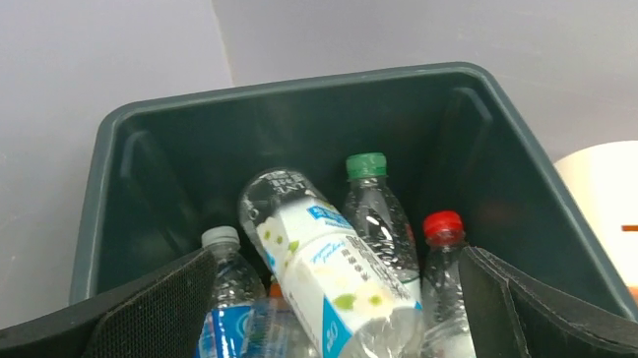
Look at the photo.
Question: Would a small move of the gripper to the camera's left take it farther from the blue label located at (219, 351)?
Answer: no

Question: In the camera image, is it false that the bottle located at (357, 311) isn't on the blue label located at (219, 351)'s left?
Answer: no

